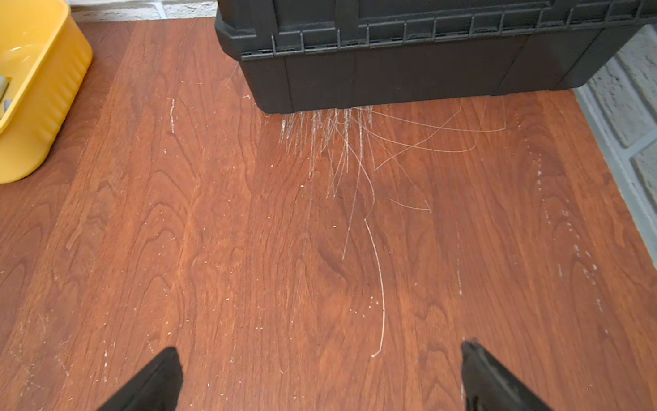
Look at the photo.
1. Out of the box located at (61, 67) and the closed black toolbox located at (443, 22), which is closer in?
The closed black toolbox
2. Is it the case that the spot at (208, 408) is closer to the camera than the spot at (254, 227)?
Yes
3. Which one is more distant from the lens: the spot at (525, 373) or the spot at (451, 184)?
The spot at (451, 184)
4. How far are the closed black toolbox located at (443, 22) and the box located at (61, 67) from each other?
45.6 centimetres
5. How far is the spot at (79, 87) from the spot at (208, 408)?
42.4 centimetres
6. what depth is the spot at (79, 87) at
40.7 centimetres
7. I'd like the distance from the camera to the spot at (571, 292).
26.8 centimetres
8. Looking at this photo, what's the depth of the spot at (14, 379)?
25.9 centimetres
